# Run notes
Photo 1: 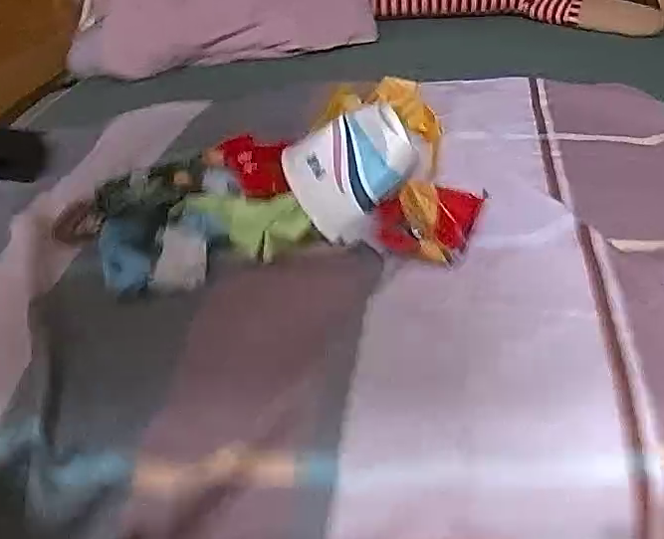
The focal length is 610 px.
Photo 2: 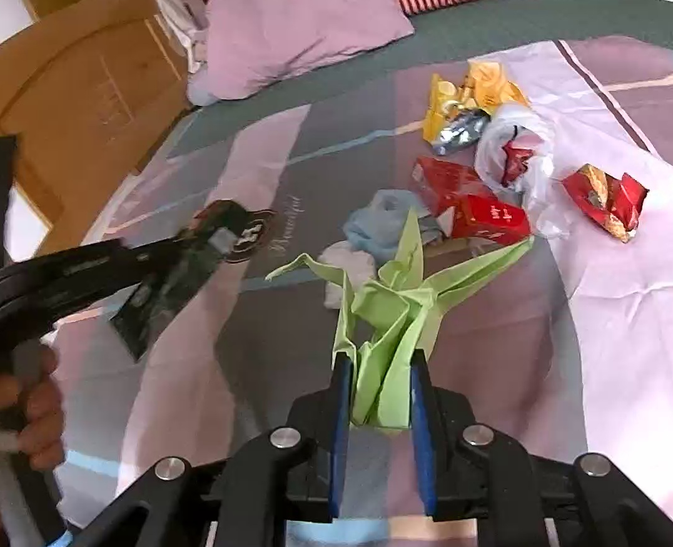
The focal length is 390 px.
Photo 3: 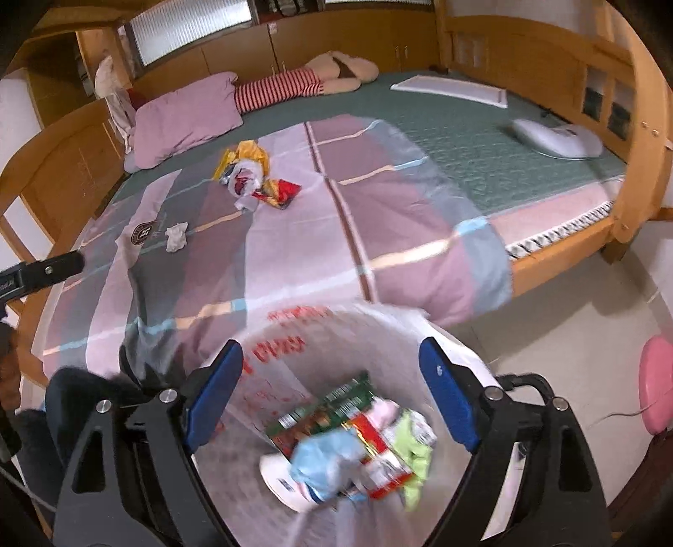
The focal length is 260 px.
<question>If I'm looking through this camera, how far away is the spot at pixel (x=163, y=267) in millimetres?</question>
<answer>Maybe 387 mm.</answer>
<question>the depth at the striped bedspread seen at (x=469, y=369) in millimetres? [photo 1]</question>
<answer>I'd say 331 mm.</answer>
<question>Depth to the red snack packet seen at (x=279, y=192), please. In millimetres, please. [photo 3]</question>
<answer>409 mm or so.</answer>
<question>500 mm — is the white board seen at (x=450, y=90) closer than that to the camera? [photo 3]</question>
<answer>Nope.</answer>
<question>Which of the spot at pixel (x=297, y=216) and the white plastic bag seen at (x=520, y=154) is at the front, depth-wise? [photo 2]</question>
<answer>The white plastic bag seen at (x=520, y=154), I think.</answer>
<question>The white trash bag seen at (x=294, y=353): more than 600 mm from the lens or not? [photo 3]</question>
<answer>Nope.</answer>
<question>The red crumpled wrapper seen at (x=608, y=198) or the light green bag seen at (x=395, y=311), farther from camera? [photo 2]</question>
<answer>Looks like the red crumpled wrapper.</answer>
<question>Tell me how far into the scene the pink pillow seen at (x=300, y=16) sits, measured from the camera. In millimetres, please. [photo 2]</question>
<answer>Around 758 mm.</answer>
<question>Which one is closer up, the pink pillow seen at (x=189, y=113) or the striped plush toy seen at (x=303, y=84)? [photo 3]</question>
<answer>Should be the pink pillow.</answer>
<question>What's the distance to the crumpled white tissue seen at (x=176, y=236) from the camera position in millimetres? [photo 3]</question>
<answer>Close to 397 mm.</answer>
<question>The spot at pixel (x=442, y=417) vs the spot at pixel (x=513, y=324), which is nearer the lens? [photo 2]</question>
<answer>Closer: the spot at pixel (x=442, y=417)</answer>
